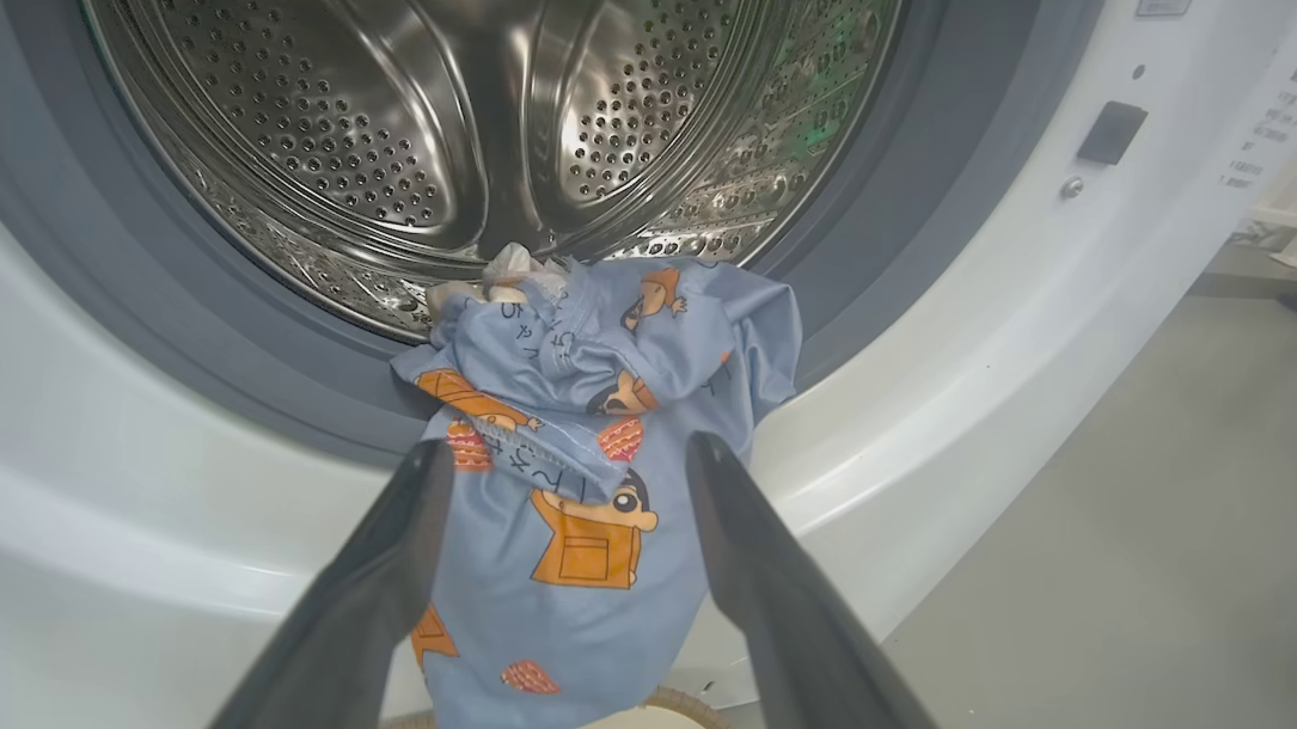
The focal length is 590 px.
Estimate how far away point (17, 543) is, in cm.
18.1
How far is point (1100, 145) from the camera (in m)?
0.217
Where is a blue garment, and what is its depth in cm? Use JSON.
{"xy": [641, 356], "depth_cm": 19.8}
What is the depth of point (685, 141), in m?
0.564
